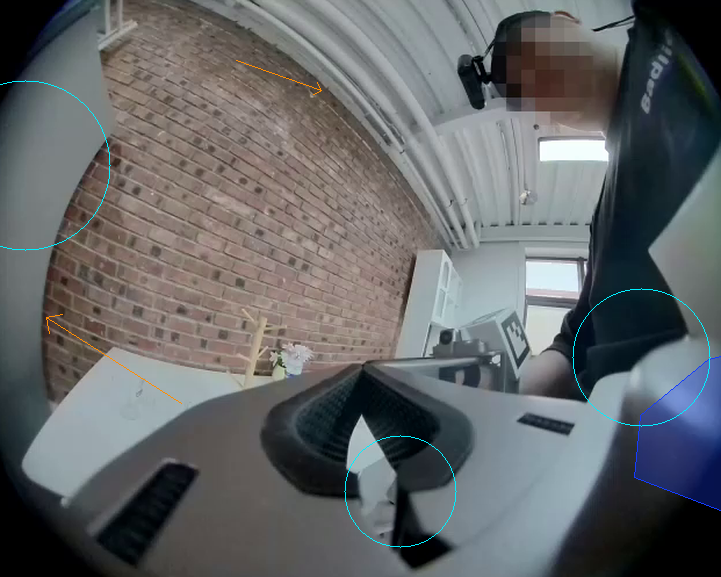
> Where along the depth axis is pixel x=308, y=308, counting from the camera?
Around 93 cm.
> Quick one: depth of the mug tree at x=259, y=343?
Around 43 cm.
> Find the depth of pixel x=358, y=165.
Around 110 cm.
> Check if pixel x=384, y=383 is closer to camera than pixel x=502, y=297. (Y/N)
Y.
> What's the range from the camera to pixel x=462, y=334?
Around 19 cm.
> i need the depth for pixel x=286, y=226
Around 80 cm.
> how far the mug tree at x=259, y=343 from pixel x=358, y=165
Around 126 cm.
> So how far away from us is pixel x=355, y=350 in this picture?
Around 123 cm.
